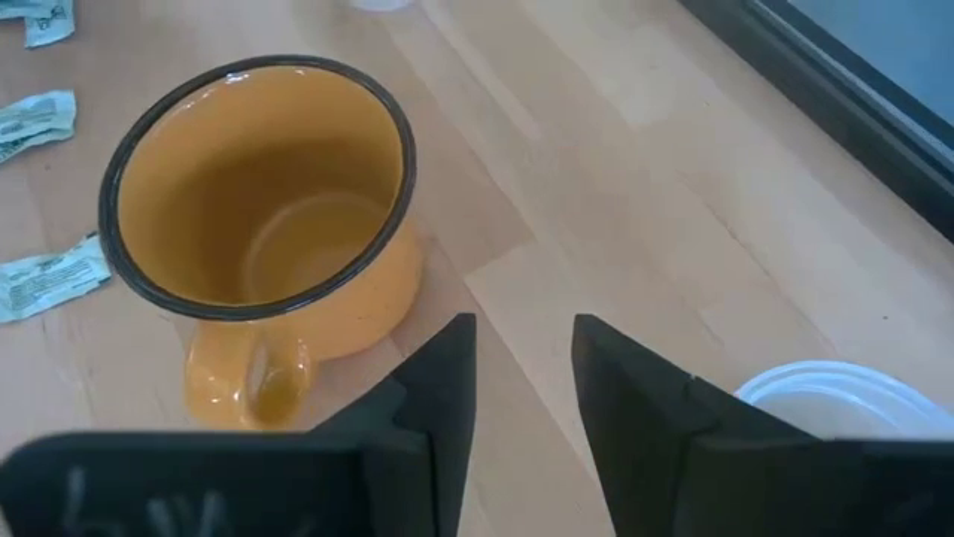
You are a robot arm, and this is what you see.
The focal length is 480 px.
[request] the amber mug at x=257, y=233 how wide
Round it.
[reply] Roughly 10 centimeters.
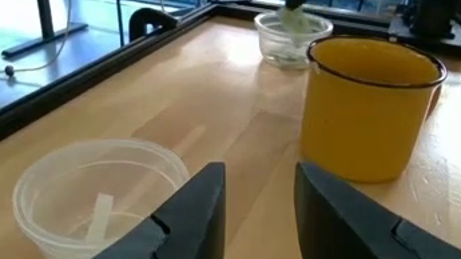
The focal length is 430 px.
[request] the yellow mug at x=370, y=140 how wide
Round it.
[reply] Roughly 10 centimeters.
